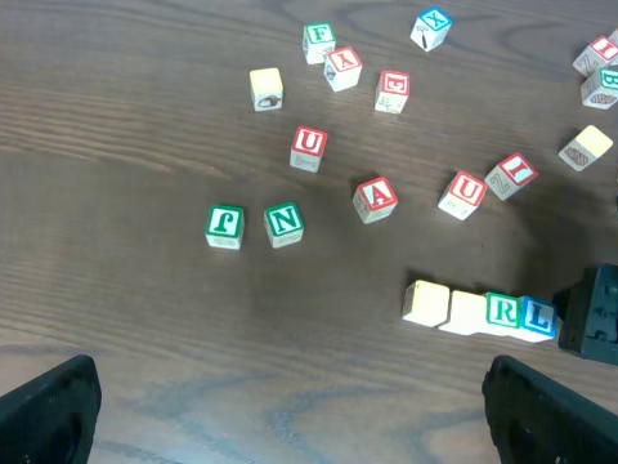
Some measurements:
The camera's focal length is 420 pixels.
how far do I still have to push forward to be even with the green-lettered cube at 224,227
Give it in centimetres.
26.5 centimetres
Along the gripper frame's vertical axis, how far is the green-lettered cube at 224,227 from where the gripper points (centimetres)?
down: 8.8 centimetres
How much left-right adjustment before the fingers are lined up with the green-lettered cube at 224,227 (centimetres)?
left: 5.6 centimetres
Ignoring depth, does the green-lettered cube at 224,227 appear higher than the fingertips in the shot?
yes
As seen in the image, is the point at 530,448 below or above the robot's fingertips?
below
